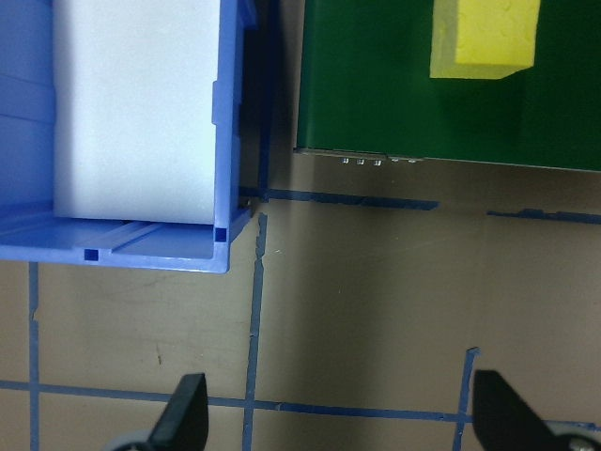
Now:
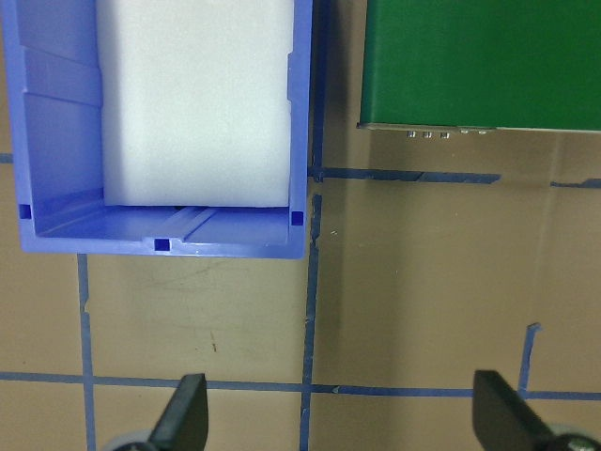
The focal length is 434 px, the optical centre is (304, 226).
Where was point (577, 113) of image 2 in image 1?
[499, 145]
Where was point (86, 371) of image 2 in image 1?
[33, 379]
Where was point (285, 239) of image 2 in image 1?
[211, 254]
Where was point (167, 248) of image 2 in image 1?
[96, 258]
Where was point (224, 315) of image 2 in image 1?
[170, 328]
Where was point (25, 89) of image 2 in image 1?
out of view
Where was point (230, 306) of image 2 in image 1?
[176, 320]
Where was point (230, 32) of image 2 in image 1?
[178, 58]
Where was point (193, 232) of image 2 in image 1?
[126, 244]
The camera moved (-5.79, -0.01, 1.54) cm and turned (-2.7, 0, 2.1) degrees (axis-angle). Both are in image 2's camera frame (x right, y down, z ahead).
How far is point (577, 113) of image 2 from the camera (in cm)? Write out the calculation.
Same point in image 1: (499, 145)
Lens distortion: small
With the camera's turn undone = (499, 145) rotated by (2.7, 0, -2.1) degrees = (498, 116)
Disparity in x = 498 − 577 = -79 px
Pixels from centre = 498 − 304 = 194 px
Depth = (focal length × move right − pixels from centre × move ahead) / disparity = (434 × (-5.79) − 194 × 1.54) / (-79) = (-2512.86 − 298.76) / (-79) = -2811.62 / (-79) = 35.6 cm
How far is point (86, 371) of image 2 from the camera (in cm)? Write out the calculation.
Same point in image 1: (33, 379)
Lens distortion: small
With the camera's turn undone = (33, 379) rotated by (2.7, 0, -2.1) degrees = (43, 366)
Disparity in x = 43 − 86 = -43 px
Pixels from centre = 43 − 304 = -261 px
Depth = (focal length × move right − pixels from centre × move ahead) / disparity = (434 × (-5.79) − (-261) × 1.54) / (-43) = (-2512.86 − (-401.94)) / (-43) = -2110.92 / (-43) = 49.1 cm
